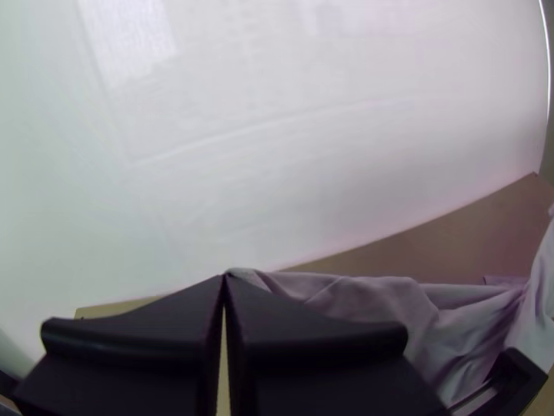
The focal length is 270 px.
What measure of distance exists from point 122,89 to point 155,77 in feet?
0.135

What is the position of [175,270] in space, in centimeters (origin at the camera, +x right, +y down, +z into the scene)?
(-15.8, 9.9, 38.9)

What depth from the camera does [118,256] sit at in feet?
1.146

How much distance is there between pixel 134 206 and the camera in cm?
31.7

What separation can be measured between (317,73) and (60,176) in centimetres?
35.7

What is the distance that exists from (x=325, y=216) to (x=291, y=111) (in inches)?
6.75

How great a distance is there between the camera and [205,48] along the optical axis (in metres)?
0.244

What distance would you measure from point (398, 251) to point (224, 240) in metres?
0.282

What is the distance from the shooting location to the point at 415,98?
34.2 cm

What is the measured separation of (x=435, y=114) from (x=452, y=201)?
0.199 meters

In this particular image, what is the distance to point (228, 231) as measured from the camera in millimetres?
376

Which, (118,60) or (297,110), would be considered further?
(297,110)

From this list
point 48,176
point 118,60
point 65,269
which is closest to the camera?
point 118,60

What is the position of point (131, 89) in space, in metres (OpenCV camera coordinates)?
(-0.155, -0.135, 0.243)

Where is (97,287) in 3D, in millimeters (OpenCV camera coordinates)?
(-306, 142, 370)

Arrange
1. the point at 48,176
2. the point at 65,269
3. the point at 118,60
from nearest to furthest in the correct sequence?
the point at 118,60, the point at 48,176, the point at 65,269

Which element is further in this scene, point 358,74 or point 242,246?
point 242,246

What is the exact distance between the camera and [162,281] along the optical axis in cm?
39.6

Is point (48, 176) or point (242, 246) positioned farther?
point (242, 246)

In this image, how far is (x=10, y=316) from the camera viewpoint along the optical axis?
0.354m

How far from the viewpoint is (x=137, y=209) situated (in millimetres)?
321

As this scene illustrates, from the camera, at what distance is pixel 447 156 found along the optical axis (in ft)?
1.361

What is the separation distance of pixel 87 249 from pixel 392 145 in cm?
49.5
